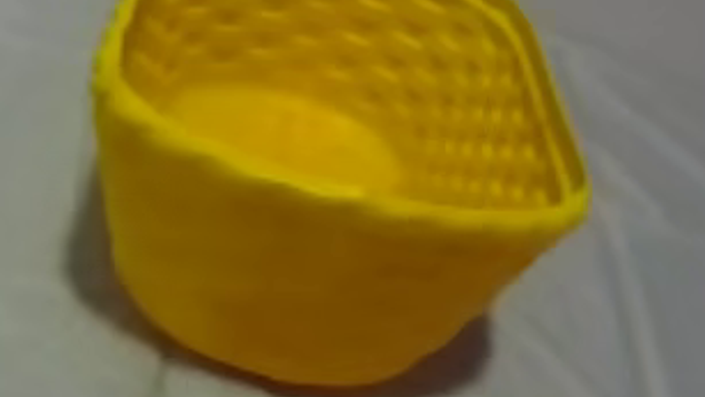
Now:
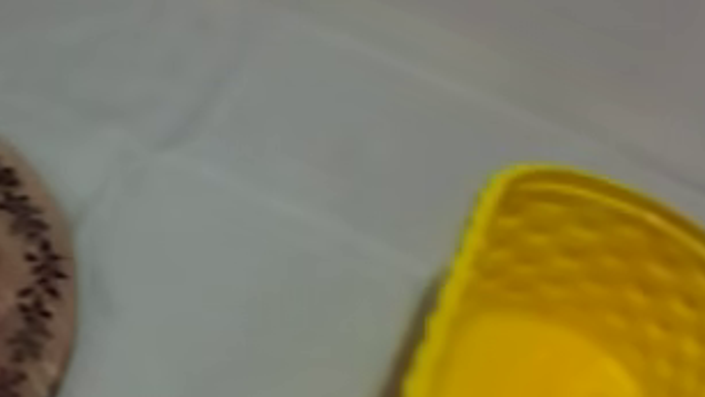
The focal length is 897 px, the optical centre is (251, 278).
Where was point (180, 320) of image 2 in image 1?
out of view
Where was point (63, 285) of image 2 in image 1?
out of view
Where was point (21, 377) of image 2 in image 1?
out of view
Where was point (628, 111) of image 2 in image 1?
out of view
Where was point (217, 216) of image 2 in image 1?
out of view
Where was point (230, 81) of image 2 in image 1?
out of view
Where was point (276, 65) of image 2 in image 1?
out of view
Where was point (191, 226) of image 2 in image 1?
out of view
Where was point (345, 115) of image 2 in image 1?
out of view
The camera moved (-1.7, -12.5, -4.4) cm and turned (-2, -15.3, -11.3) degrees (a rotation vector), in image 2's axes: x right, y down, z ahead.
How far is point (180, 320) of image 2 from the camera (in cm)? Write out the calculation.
In image 1: out of view, so can't triangulate
Estimated depth ≈ 45.7 cm
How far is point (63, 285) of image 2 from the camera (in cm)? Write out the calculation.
In image 1: out of view, so can't triangulate
Estimated depth ≈ 44.3 cm
